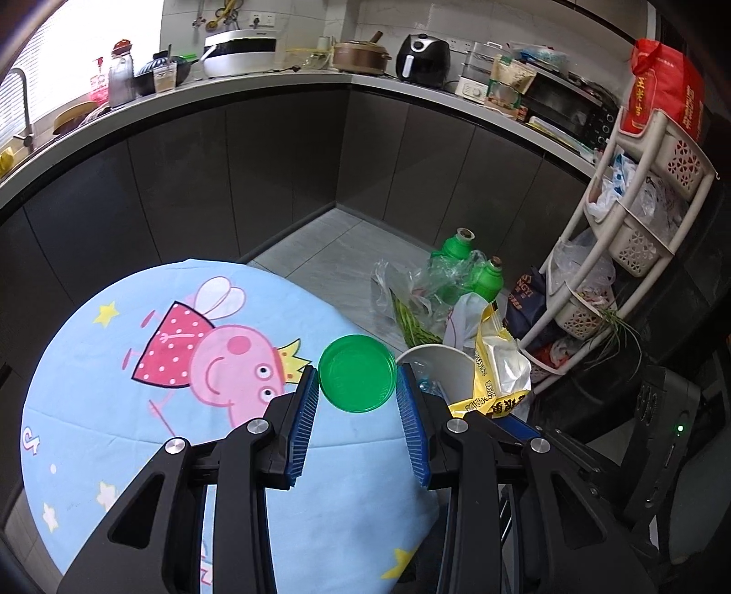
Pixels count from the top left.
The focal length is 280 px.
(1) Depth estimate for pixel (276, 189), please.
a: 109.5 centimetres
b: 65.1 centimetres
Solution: a: 109.5 centimetres
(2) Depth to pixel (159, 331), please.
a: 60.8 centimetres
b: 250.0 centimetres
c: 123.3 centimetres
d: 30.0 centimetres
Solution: d: 30.0 centimetres
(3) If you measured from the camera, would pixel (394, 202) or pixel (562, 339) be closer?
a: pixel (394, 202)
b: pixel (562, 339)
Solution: b: pixel (562, 339)
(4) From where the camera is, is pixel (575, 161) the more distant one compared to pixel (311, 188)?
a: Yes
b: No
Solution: b: No
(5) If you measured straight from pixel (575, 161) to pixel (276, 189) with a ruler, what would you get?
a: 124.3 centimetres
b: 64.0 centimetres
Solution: a: 124.3 centimetres
